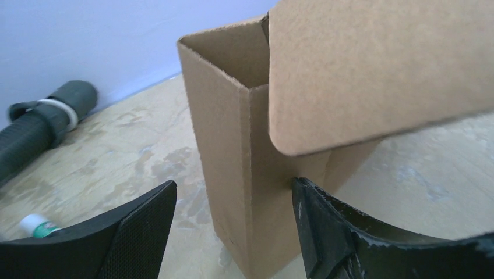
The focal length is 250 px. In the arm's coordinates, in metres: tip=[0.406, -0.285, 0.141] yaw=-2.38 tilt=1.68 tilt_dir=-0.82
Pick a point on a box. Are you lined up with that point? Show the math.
Box: pixel (321, 138)
Spot straight below the gripper: (237, 182)
Offset right in the image ≈ 0.031 m
Offset up in the image ≈ -0.040 m (as if seen from straight overhead; perspective puts the point's pixel above the landing spot)
Image right, in the arm's axes = (cos(yaw), sin(yaw)) = (cos(-2.38), sin(-2.38)) = (-0.724, -0.690)
Image up, in the arm's axes = (-sin(yaw), cos(yaw)) = (0.690, -0.724)
Move = offset right * image right + offset up * image up = 0.031 * (-0.724, -0.690) + (-0.040) * (0.690, -0.724) = (-0.050, 0.008) m
Goal = tip + move = (0.406, -0.285) + (-0.050, 0.008) = (0.356, -0.277) m
Length of the move = sqrt((-0.050)^2 + 0.008^2) = 0.051 m
Lined up (within 0.02 m)? 0.051 >= 0.02, so no
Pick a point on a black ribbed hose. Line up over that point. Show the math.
Black ribbed hose: pixel (35, 133)
Spot straight below the gripper: (237, 182)
Offset right in the image ≈ -0.276 m
Offset up in the image ≈ 0.154 m
Image right, in the arm's axes = (cos(yaw), sin(yaw)) = (cos(-2.38), sin(-2.38)) = (-0.724, -0.690)
Image up, in the arm's axes = (-sin(yaw), cos(yaw)) = (0.690, -0.724)
Move = offset right * image right + offset up * image up = -0.276 * (-0.724, -0.690) + 0.154 * (0.690, -0.724) = (0.306, 0.079) m
Goal = tip + move = (0.406, -0.285) + (0.306, 0.079) = (0.712, -0.206) m
Length of the move = sqrt(0.306^2 + 0.079^2) = 0.316 m
Lined up before moving (within 0.02 m)? 0.316 >= 0.02, so no
